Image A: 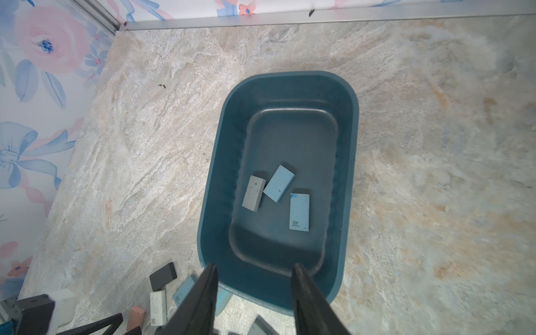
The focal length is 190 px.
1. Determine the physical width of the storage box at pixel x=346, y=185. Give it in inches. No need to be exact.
Something like 6 inches.
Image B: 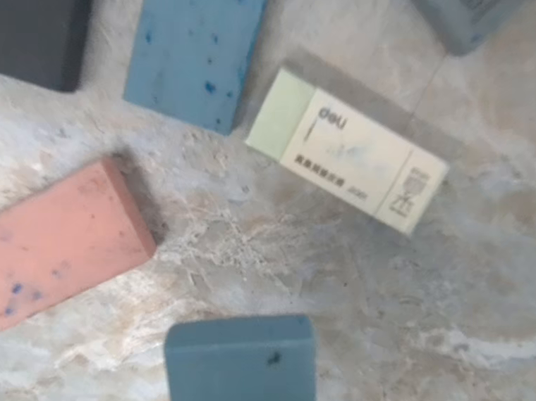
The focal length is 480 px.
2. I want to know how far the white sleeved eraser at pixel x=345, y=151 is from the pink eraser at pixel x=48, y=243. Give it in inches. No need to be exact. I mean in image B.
About 3 inches, straight-line.
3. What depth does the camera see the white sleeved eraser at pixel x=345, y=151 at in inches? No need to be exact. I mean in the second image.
The depth is 4 inches.
